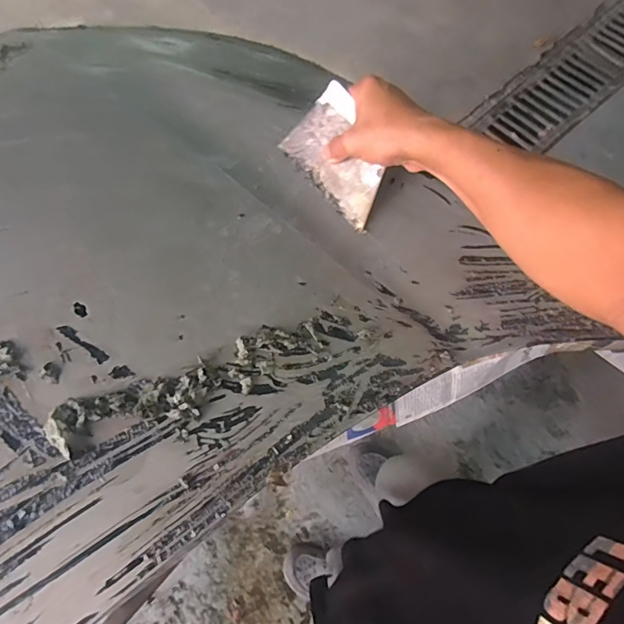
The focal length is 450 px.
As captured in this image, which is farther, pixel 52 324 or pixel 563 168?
pixel 52 324

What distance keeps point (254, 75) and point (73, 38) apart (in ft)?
0.851

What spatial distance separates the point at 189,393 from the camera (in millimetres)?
424

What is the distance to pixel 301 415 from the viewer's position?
1.411 ft

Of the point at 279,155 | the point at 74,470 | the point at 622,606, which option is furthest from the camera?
the point at 279,155

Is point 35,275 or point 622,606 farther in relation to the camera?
point 35,275

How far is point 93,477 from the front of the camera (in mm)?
402

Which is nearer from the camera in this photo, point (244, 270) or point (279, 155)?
point (244, 270)

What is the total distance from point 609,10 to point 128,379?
2.781 metres

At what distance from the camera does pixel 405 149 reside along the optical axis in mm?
407

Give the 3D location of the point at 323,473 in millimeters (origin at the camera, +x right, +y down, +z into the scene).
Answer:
(33, 472, 1320)

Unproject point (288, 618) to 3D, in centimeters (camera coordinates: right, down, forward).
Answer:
(-6.3, 80.9, 119.3)

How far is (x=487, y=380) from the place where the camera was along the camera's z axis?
0.516m

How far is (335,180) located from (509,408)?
1.161m

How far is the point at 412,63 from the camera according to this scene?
190.8 cm

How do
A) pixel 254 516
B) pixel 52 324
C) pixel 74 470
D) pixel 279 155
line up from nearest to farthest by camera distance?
pixel 74 470 < pixel 52 324 < pixel 279 155 < pixel 254 516

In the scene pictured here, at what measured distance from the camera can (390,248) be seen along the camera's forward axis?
49.7cm

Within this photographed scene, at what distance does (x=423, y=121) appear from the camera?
0.395 m

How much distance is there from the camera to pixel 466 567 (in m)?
0.310

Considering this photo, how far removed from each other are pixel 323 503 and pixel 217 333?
0.992 metres

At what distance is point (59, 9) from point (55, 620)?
7.279ft

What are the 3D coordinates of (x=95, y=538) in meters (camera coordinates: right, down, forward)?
(-0.187, 0.195, 0.390)

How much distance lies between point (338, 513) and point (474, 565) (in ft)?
3.420
